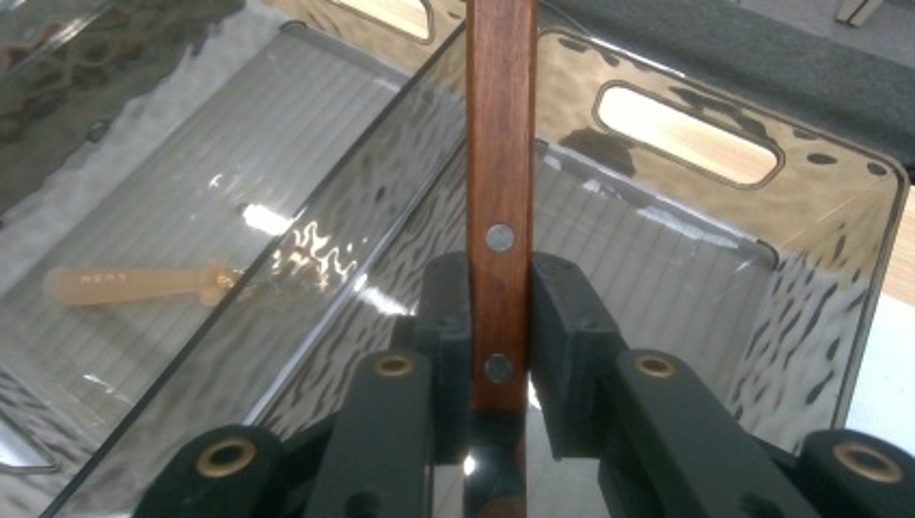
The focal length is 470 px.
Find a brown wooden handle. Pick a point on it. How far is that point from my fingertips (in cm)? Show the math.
Where the fingertips would meet: at (494, 286), depth ≈ 11.2 cm
Brown wooden handle: at (497, 24), depth ≈ 8.7 cm
Forward = object depth - fingertip depth = 8.7 - 11.2 = -2.5 cm
Right of the fingertips ≈ -0.1 cm
Down from the fingertips ≈ -5.0 cm
Distance = √(forward² + right² + down²) = √((-2.5)² + (-0.1)² + (-5.0)²) = 5.6 cm
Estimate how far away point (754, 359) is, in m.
0.210
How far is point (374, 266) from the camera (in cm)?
24.2
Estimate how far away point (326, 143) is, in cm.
27.3
